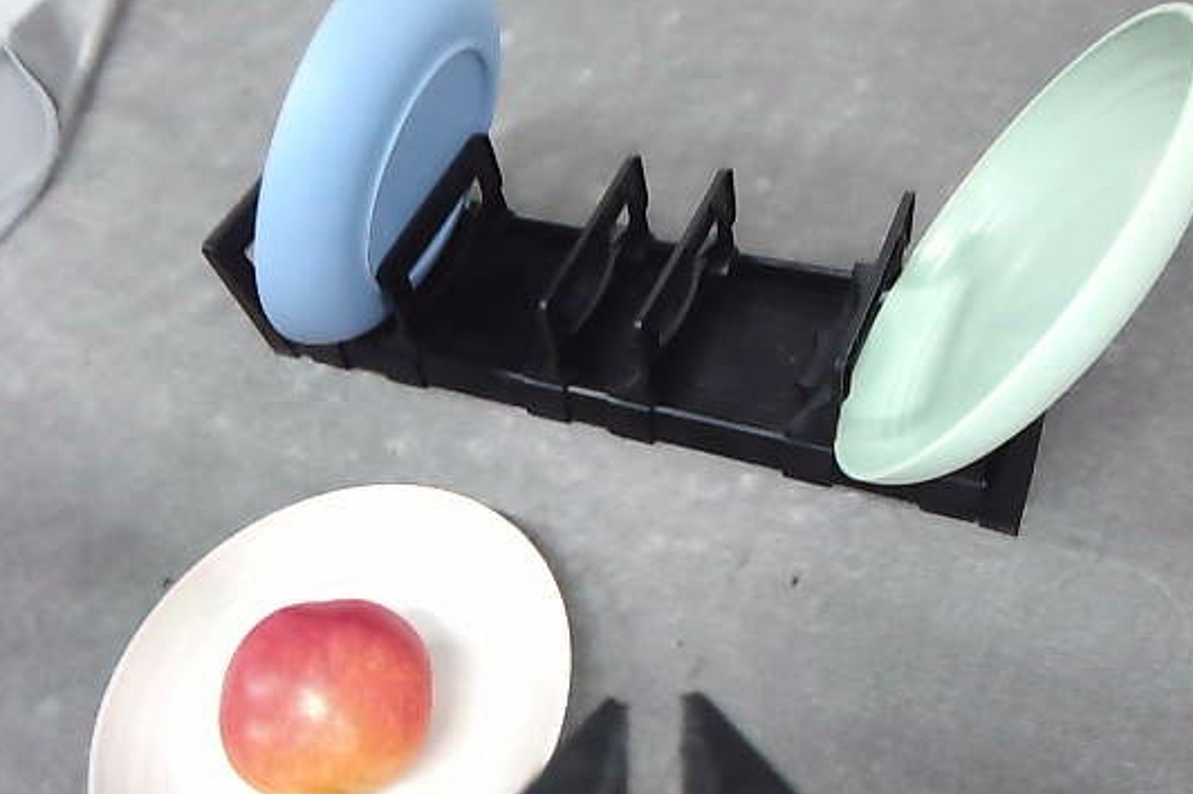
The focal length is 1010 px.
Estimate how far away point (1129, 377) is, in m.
0.46
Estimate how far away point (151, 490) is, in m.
0.53
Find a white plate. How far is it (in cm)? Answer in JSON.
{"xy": [456, 593], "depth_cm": 45.6}
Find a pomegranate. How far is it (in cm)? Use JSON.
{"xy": [328, 700], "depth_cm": 35.6}
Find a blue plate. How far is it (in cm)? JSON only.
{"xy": [375, 135], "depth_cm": 41.3}
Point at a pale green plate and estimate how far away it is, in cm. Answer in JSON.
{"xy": [1037, 243], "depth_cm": 43.3}
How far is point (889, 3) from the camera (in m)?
0.66
